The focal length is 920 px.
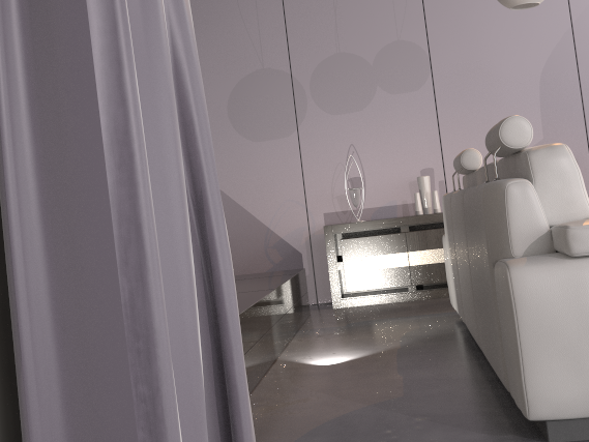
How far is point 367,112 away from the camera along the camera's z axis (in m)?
6.55

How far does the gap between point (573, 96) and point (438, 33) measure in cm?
104

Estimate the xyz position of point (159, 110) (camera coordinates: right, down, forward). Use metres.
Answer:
(-0.15, -0.13, 1.03)

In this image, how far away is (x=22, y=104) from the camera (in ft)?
2.84

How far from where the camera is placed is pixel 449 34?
648 centimetres

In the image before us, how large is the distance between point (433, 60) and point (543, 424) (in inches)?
175

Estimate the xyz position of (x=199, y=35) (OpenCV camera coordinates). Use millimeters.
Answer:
(-702, -1365, 6670)

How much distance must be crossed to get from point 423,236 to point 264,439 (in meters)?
3.56

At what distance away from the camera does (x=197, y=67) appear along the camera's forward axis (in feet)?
4.78

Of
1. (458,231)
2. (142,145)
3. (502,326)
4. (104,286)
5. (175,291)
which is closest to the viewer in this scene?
(104,286)

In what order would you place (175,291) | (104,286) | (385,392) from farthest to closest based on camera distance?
(385,392), (175,291), (104,286)

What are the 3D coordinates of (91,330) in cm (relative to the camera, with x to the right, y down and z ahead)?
(-19, 10, 86)

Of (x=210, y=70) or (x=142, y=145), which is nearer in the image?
(x=142, y=145)

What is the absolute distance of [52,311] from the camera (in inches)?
34.2

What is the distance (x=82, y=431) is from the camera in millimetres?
871

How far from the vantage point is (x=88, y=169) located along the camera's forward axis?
86 centimetres

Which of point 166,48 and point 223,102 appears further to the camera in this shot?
point 223,102

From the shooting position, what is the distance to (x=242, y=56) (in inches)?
261

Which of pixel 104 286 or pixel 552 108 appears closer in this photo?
pixel 104 286

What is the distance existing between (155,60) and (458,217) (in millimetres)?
2797

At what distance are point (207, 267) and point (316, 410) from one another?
1.68m

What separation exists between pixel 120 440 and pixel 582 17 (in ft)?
20.2

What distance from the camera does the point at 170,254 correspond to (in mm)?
1022
